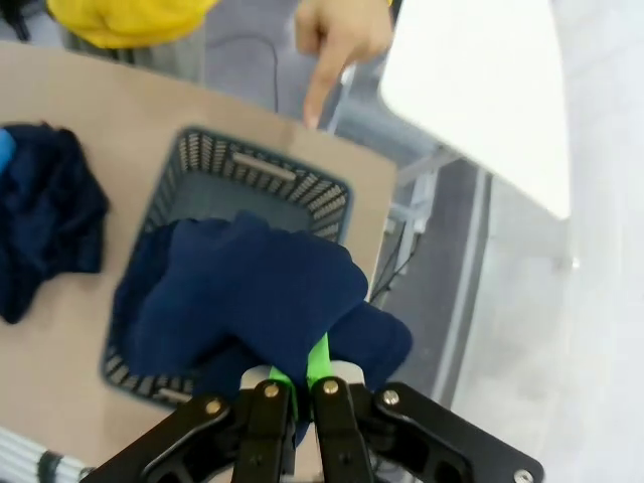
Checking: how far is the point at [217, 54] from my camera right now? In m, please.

1.434

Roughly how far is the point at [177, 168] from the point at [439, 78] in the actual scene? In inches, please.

22.0

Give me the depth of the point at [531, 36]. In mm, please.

875

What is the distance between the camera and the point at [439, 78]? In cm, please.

68.3

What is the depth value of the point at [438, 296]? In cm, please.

165.3

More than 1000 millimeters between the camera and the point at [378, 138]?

yes

